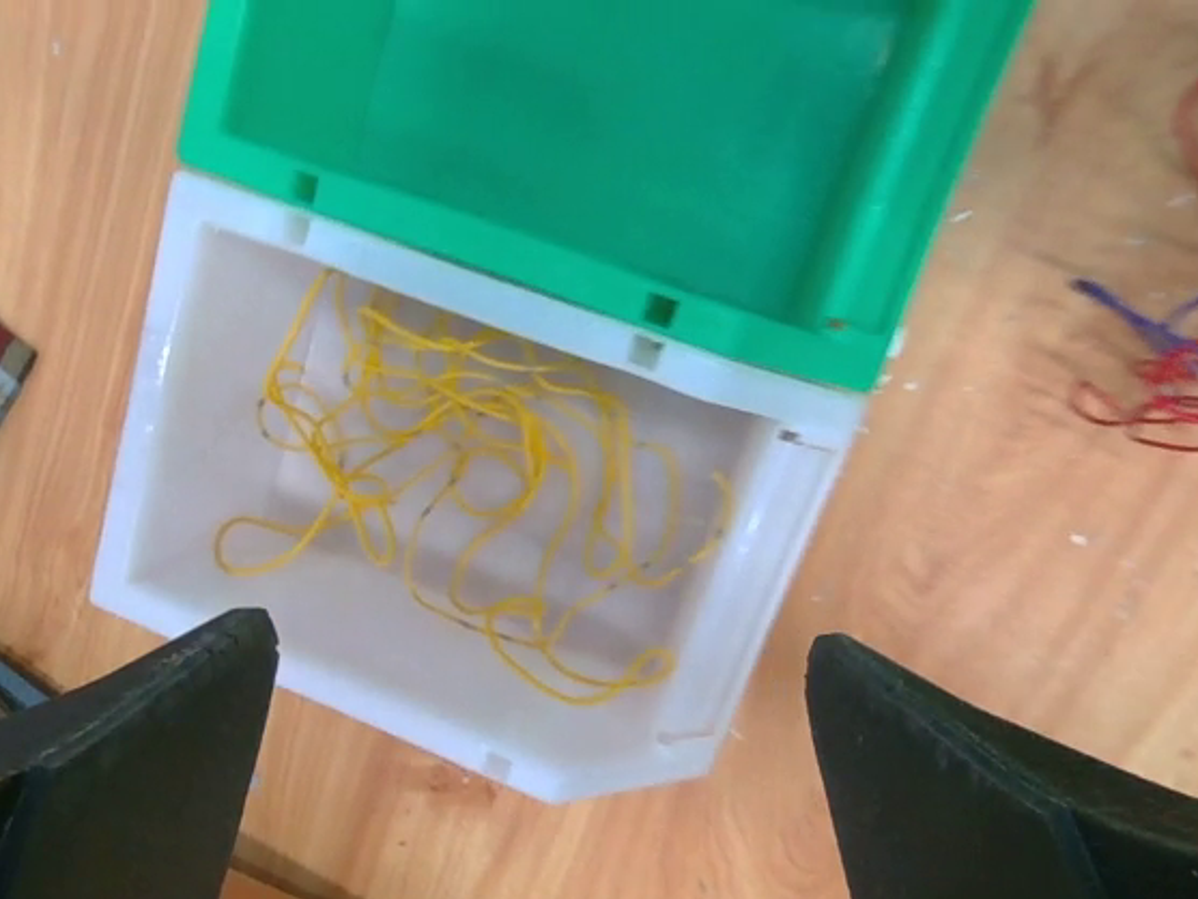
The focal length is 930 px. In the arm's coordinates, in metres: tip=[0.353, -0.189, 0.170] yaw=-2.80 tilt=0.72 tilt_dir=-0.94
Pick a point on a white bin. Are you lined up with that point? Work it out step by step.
White bin: at (381, 661)
Where the gripper would land, going straight down: (660, 500)
Gap right in the picture ≈ -0.068 m
Gap up in the picture ≈ -0.040 m
Picture right, in the arm's axes = (cos(yaw), sin(yaw)) = (cos(-2.80), sin(-2.80)) = (-0.942, -0.335)
Picture up, in the arm's axes = (-sin(yaw), cos(yaw)) = (0.335, -0.942)
Move = gap right × picture right + gap up × picture up = -0.068 × (-0.942, -0.335) + (-0.040) × (0.335, -0.942) = (0.051, 0.060) m
New position = tip + move = (0.353, -0.189) + (0.051, 0.060) = (0.404, -0.129) m
Length of the move = √(0.051² + 0.060²) = 0.079 m
Lined up (within 0.02 m)? 0.079 ≥ 0.02, so no
